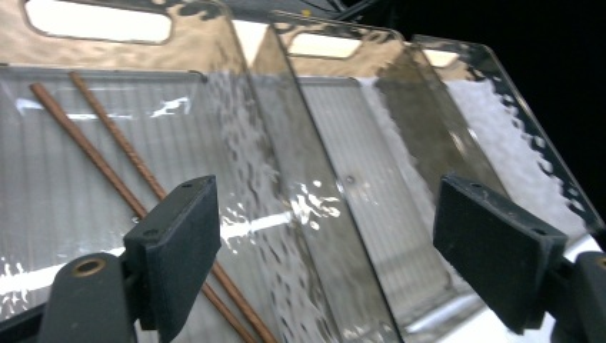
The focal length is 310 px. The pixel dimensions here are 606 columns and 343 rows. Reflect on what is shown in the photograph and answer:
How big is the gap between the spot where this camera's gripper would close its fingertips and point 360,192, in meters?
0.199

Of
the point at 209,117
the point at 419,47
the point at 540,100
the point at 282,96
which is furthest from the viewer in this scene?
the point at 540,100

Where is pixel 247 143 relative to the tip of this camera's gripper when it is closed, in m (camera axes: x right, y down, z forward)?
(-0.049, -0.026, 0.107)

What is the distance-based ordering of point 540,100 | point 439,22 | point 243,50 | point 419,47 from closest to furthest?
point 243,50
point 419,47
point 540,100
point 439,22

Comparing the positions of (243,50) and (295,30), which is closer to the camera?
(243,50)

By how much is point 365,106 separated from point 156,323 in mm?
338

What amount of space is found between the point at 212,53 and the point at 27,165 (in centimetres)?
15.0

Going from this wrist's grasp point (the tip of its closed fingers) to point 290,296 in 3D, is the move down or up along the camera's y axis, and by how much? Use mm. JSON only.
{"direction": "down", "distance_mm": 72}

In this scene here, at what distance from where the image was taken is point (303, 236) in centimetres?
17.5

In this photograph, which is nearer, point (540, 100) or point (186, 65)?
point (186, 65)

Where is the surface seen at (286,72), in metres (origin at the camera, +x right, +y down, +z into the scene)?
(-0.011, -0.074, 0.231)

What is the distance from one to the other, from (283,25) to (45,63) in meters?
0.181

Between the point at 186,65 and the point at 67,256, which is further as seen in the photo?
the point at 186,65

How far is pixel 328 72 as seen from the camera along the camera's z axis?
1.143ft

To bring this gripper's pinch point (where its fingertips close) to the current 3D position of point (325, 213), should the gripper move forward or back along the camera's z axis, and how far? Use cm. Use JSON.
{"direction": "forward", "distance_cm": 10.2}

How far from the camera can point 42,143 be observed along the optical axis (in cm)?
20.2

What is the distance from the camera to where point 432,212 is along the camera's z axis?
1.063 feet

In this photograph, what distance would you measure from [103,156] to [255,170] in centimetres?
10.7

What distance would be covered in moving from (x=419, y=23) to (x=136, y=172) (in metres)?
1.366

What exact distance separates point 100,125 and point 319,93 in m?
0.210

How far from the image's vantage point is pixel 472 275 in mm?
84

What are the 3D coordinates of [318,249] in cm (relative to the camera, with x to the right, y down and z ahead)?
(1.2, 5.8, 22.9)

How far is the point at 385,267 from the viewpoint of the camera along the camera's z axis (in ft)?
0.910

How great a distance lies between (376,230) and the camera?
29.2 centimetres

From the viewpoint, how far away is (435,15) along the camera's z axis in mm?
1217

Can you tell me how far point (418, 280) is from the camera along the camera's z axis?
0.288 metres

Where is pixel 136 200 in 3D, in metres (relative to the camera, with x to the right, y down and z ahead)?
(-0.111, 0.020, 0.207)
